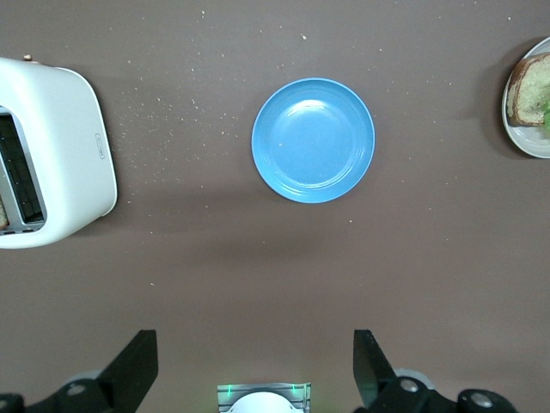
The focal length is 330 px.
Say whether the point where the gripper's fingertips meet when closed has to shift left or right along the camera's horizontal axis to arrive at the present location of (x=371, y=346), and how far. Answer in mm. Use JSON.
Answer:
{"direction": "right", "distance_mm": 47}

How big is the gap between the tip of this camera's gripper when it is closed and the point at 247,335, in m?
0.528

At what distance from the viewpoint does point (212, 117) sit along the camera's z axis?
53.5 centimetres

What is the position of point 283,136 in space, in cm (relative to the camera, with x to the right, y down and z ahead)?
(0.9, -12.0, 54.4)

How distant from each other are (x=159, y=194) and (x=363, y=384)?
502mm

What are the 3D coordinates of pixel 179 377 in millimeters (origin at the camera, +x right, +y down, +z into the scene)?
(-202, 342, 678)

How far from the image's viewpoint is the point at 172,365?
26.29 inches

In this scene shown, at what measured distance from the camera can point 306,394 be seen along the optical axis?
709mm

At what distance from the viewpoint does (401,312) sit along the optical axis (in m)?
0.663

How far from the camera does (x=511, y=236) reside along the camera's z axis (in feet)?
2.061

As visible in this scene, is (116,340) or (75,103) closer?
(75,103)

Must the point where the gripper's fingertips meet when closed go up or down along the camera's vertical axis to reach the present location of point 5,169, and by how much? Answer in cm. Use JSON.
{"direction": "up", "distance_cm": 11.0}

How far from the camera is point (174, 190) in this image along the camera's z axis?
565 mm

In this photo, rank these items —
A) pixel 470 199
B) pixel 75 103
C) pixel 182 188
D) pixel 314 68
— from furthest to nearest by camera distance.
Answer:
pixel 470 199
pixel 182 188
pixel 314 68
pixel 75 103

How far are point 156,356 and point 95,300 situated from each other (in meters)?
0.554

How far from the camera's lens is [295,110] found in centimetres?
53.3

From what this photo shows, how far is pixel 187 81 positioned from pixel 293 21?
186 mm

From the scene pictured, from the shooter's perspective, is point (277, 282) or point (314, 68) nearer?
point (314, 68)

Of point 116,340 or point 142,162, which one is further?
point 116,340

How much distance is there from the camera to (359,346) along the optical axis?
0.452 feet

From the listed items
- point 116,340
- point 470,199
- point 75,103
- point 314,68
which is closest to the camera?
point 75,103

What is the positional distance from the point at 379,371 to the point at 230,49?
0.508 metres

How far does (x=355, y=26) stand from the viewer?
50.9 cm

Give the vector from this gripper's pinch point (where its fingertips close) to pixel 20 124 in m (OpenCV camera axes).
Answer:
(-0.277, -0.158, 0.204)

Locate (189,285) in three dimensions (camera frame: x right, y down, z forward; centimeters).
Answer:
(-16.4, 13.9, 61.8)

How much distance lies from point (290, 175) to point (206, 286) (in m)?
0.259

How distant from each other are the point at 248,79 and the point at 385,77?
219 millimetres
